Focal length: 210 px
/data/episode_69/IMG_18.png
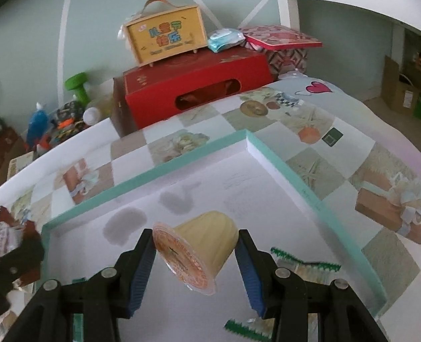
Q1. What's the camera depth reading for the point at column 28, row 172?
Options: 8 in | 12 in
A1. 12 in

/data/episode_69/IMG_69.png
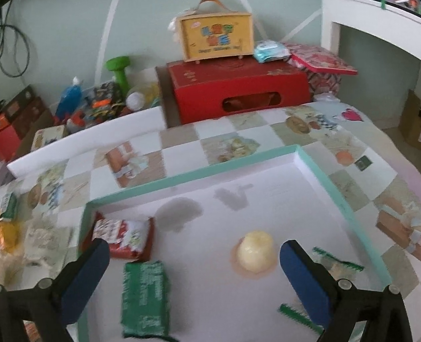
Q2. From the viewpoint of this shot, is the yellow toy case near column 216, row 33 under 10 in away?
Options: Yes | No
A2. No

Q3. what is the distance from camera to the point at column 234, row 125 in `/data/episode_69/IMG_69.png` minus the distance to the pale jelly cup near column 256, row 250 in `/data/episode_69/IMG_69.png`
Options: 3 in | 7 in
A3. 7 in

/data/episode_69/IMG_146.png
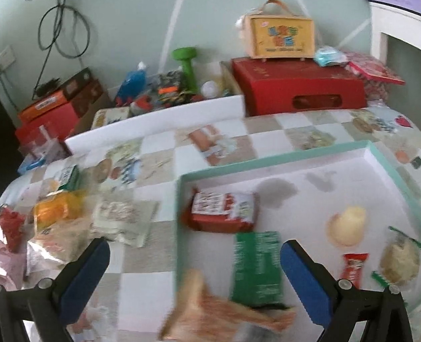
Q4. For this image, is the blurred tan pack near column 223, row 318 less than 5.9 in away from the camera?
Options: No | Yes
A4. Yes

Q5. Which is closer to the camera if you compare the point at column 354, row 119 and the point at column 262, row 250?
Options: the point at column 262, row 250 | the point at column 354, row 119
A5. the point at column 262, row 250

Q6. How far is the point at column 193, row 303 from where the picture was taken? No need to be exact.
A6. 4 in

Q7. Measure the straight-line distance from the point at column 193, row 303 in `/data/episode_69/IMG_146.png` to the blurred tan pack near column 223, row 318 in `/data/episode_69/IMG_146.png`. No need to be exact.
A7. 1 in

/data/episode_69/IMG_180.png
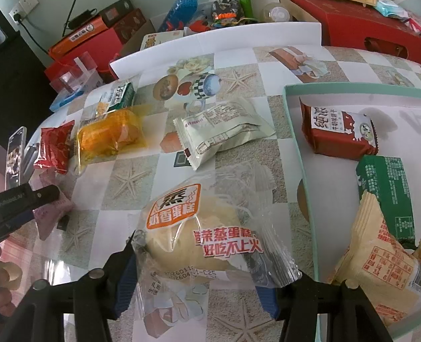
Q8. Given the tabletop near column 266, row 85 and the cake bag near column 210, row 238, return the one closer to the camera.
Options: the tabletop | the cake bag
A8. the cake bag

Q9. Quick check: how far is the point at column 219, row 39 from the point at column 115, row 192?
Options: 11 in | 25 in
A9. 11 in

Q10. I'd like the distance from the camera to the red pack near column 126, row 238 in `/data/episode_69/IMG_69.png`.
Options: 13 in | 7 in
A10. 7 in

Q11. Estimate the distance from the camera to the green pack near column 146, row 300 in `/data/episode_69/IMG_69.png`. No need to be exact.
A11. 6 in

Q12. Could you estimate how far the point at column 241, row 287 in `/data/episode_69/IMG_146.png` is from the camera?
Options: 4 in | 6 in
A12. 6 in

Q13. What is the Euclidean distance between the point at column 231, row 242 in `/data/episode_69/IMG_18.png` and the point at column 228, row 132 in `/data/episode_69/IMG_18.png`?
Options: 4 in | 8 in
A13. 8 in

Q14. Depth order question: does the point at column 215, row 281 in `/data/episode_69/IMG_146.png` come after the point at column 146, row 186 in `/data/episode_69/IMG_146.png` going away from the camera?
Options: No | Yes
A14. No

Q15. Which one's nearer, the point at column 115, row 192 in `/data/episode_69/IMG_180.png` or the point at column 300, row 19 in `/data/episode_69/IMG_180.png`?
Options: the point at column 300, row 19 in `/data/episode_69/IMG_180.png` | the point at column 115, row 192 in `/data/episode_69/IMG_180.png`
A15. the point at column 115, row 192 in `/data/episode_69/IMG_180.png`

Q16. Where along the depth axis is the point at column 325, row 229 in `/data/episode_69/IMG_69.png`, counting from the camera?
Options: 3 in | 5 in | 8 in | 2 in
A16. 8 in

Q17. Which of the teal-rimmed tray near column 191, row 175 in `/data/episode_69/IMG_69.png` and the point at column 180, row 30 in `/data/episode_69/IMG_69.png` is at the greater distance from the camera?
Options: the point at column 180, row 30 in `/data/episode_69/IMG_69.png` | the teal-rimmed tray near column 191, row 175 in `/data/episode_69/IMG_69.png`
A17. the point at column 180, row 30 in `/data/episode_69/IMG_69.png`

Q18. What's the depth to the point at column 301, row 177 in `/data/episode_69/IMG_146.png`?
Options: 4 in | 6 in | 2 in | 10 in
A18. 10 in

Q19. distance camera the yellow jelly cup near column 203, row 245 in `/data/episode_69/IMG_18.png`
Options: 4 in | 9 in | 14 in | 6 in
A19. 4 in

